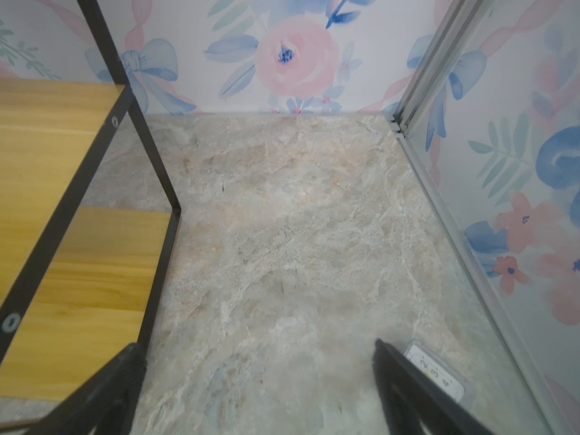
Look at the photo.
How much more distant than the surface at 490,191 is the surface at 377,145? Answer: 0.060 m
In terms of distance to the camera, which is greater: the surface at 217,115 or the surface at 190,299? Answer: the surface at 217,115
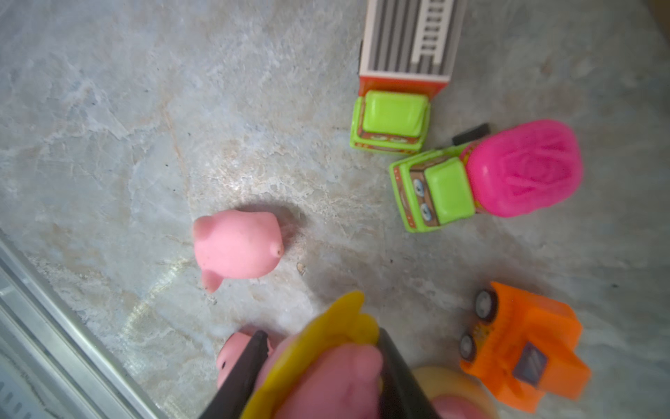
In terms of distance to the camera, which is greater: the surface at 280,65 or the surface at 82,182? Answer: the surface at 82,182
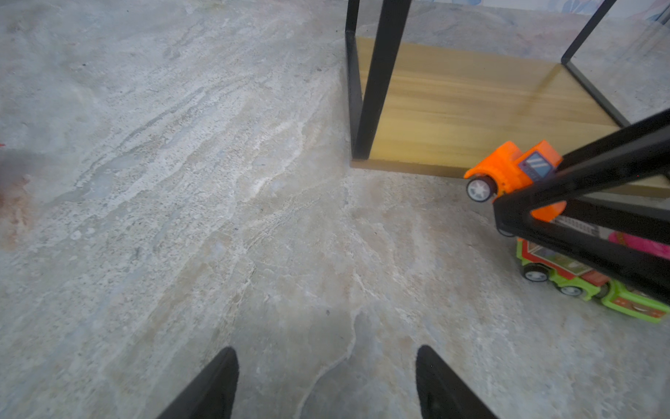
In terms of distance to the camera, which is greater: the surface at 86,393 or the surface at 231,406? Answer: the surface at 86,393
